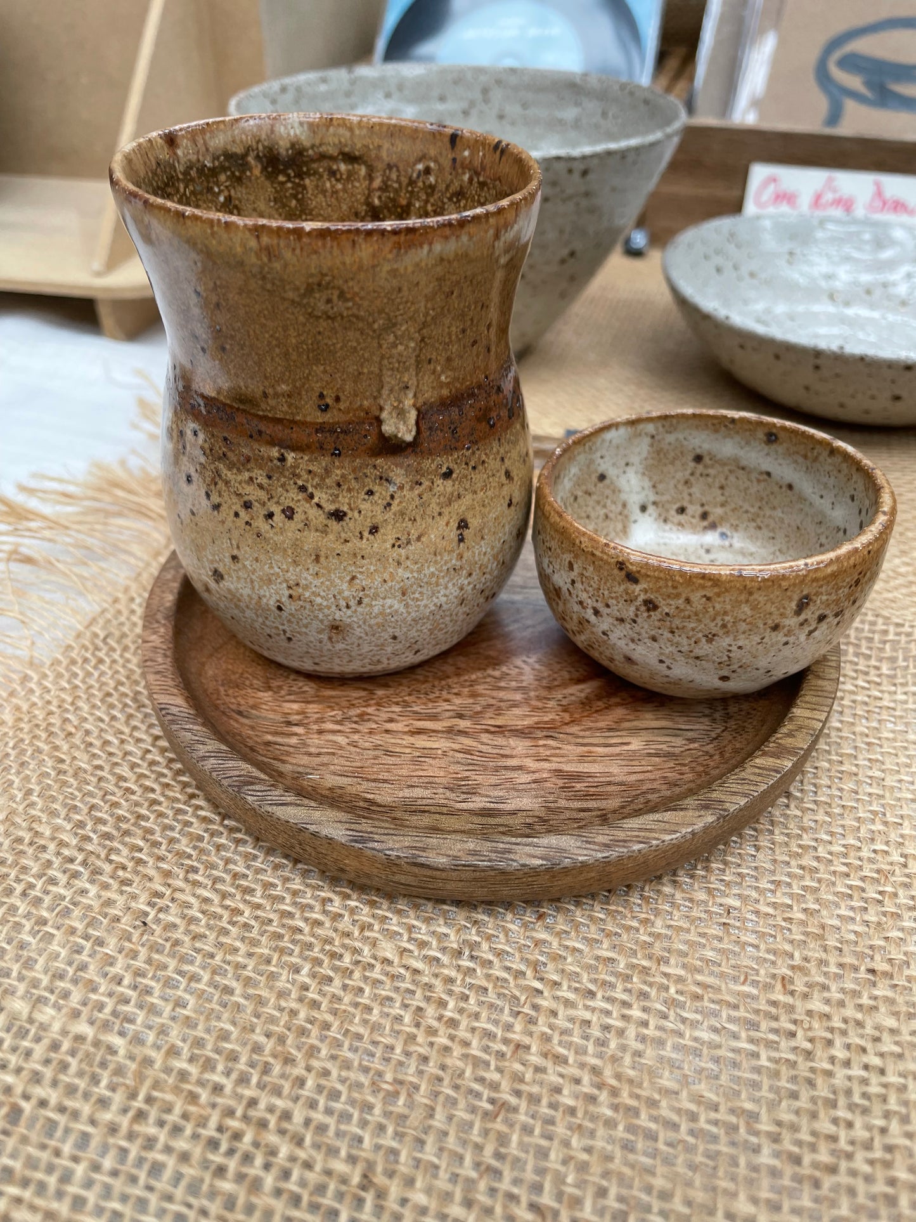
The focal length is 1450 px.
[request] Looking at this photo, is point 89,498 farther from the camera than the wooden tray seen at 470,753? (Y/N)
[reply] Y.
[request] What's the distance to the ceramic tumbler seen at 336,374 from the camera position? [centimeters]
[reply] 26.7
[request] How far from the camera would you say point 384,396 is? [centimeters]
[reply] 27.1
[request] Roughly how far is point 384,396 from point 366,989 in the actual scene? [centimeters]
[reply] 10.9
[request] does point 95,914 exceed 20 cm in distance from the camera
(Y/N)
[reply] Y.
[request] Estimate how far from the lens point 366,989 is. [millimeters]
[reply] 263
